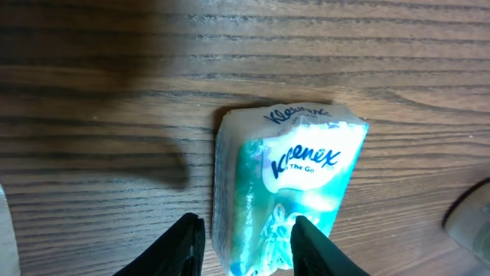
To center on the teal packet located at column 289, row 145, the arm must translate right.
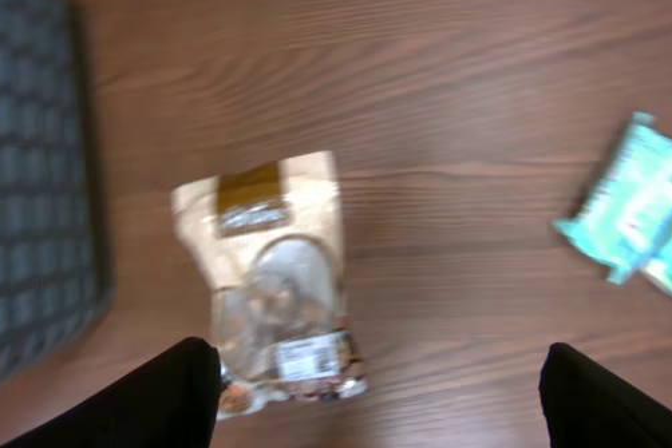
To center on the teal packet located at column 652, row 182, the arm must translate right.
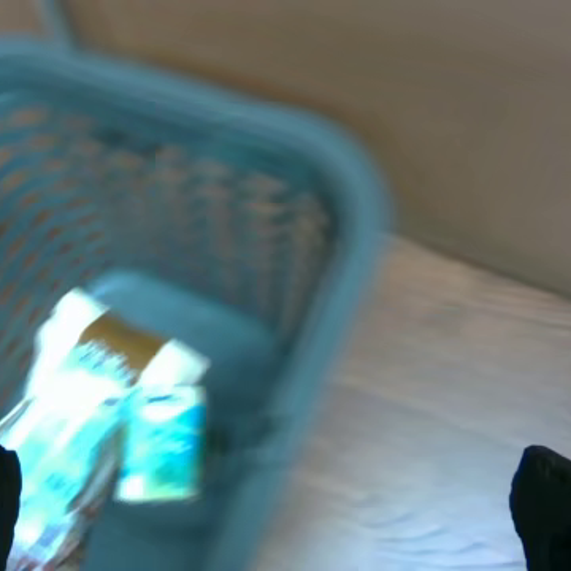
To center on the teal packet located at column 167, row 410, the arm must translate left.
